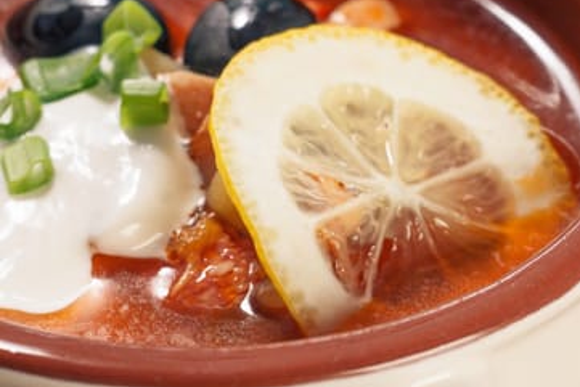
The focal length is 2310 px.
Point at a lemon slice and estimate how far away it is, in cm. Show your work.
Pixel: (371, 162)
Edges: (214, 146), (567, 175)
Size in the image = sqrt((567 - 214)^2 + (175 - 146)^2) = 354 px
Real size ≈ 4.9 cm
Depth = focal length * real size / size in the image = 2310 * 4.9 / 354 = 32.0 cm
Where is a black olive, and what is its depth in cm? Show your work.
Pixel: (240, 26)
Edges: (185, 52), (298, 0)
Size in the image = sqrt((298 - 185)^2 + (52 - 0)^2) = 124 px
Real size ≈ 1.9 cm
Depth = focal length * real size / size in the image = 2310 * 1.9 / 124 = 35.4 cm
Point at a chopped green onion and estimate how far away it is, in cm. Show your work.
Pixel: (61, 73)
Edges: (24, 82), (98, 63)
Size in the image = sqrt((98 - 24)^2 + (82 - 63)^2) = 76 px
Real size ≈ 1.1 cm
Depth = focal length * real size / size in the image = 2310 * 1.1 / 76 = 33.4 cm
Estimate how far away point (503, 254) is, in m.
0.322
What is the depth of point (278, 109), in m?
0.317
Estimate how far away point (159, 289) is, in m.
0.316
